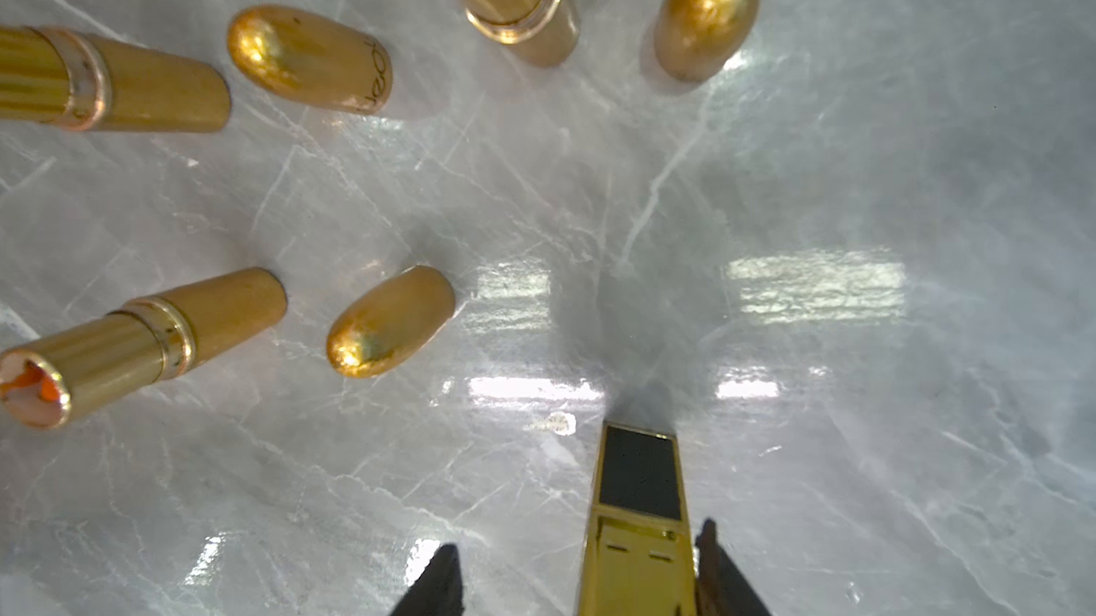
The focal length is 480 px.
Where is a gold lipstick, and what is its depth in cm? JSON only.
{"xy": [71, 372], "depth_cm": 9.4}
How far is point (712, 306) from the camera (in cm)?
13.3
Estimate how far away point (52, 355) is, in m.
0.093
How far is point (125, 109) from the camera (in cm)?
10.7
